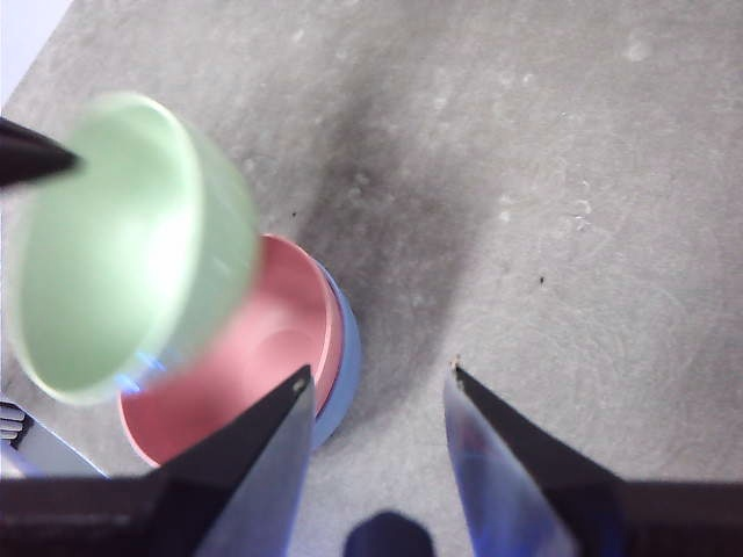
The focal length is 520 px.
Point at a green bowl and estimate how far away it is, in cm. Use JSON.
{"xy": [135, 246], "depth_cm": 29.4}
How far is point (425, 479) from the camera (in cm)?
32.8
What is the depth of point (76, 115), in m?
0.636
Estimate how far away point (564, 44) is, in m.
0.403
